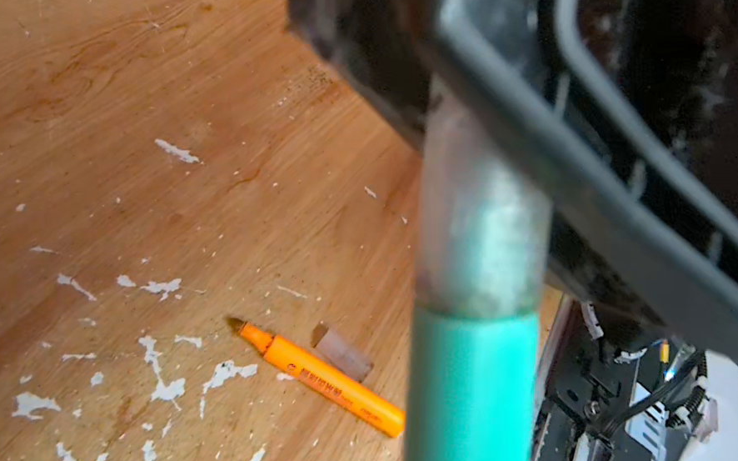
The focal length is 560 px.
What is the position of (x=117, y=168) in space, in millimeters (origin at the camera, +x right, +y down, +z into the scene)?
(-152, -37, 364)

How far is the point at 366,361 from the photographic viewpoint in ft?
1.181

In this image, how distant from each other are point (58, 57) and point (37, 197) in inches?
3.89

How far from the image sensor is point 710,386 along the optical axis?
502 millimetres

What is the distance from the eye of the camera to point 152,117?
0.391 meters

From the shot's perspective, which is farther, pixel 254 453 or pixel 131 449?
pixel 254 453

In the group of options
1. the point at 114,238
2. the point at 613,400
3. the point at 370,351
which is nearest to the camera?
the point at 114,238

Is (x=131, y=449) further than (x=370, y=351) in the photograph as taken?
No

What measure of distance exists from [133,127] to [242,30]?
0.426 feet

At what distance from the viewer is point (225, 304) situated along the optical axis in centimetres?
35.3

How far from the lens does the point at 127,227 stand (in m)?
0.350

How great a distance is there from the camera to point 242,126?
41.8 centimetres

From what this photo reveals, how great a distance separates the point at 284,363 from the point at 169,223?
108 mm

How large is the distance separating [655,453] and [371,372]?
0.250 meters

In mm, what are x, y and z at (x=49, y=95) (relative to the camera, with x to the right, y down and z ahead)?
(-195, -79, 367)

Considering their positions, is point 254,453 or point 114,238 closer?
point 254,453

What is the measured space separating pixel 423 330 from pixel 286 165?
0.367 metres

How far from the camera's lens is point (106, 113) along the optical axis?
14.87 inches

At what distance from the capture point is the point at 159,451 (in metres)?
0.307

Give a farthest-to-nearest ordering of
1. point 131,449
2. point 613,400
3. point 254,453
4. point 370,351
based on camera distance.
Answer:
point 613,400
point 370,351
point 254,453
point 131,449

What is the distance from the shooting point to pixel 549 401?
0.419 meters

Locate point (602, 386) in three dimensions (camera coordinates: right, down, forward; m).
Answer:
(0.189, 0.116, 0.439)

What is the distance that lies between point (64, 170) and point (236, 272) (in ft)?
0.370
